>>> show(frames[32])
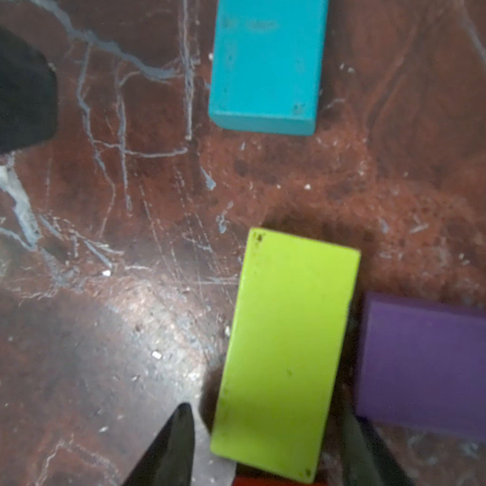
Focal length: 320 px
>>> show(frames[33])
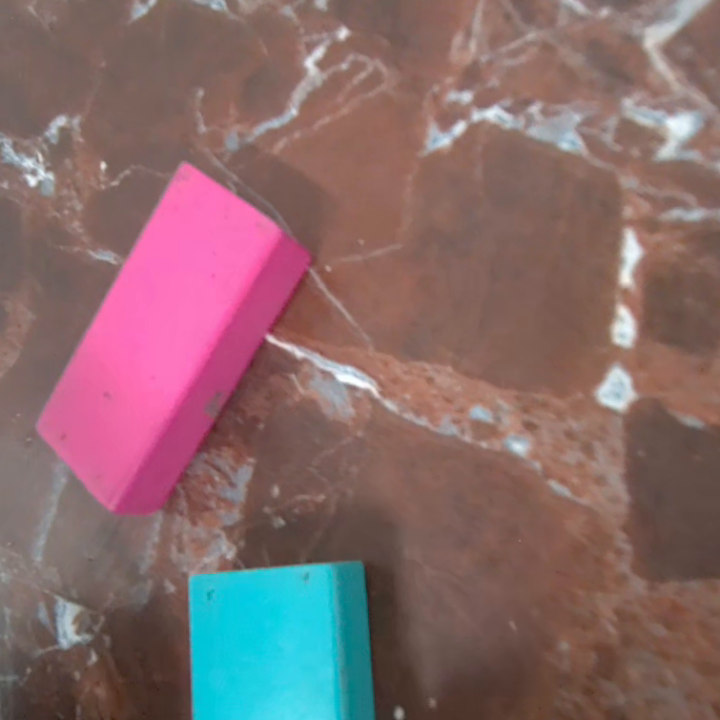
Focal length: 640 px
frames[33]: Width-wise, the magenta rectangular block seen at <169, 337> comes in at 3 cm.
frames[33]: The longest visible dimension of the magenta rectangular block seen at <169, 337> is 6 cm.
